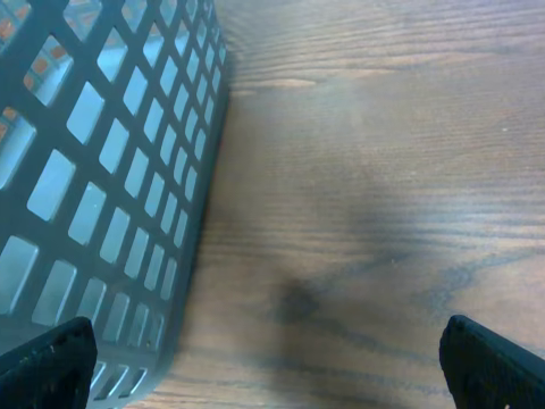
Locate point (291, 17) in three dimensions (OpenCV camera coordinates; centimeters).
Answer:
(2.1, -21.0, 41.3)

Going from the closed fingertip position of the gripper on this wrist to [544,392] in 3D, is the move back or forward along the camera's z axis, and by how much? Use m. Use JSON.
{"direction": "back", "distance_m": 0.035}

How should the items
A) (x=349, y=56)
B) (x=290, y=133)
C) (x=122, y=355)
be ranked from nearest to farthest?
(x=122, y=355)
(x=290, y=133)
(x=349, y=56)

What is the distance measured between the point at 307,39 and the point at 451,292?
0.29m

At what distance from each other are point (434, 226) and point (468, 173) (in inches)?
2.03

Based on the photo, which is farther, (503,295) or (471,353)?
(503,295)

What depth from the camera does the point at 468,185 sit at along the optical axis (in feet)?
0.88

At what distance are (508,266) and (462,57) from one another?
195mm

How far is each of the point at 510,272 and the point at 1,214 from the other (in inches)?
10.55

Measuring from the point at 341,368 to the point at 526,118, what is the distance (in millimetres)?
234

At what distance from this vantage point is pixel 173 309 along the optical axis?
24.1 centimetres

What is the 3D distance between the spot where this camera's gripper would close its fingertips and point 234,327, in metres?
0.17

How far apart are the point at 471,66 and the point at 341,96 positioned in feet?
0.37

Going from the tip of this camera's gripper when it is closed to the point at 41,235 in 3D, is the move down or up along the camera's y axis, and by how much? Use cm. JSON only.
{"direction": "up", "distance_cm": 2.3}

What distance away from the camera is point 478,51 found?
0.33m

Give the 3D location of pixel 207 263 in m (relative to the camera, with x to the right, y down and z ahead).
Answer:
(-0.051, 0.045, 0.285)

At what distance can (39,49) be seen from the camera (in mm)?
122

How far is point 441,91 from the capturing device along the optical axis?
0.32m

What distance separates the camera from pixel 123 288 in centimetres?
17.5

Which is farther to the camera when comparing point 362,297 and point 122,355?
point 362,297

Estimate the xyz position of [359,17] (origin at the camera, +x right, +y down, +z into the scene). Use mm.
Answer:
(91, -196, 387)

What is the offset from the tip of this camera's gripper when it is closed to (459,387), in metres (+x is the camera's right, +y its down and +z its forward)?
(0.046, 0.009, -0.009)

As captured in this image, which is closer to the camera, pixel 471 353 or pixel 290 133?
pixel 471 353

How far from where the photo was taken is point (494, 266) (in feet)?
0.78

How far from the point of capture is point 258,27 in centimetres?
41.7

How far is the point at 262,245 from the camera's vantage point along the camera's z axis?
28.2cm

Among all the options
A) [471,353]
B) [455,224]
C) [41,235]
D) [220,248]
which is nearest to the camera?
[471,353]
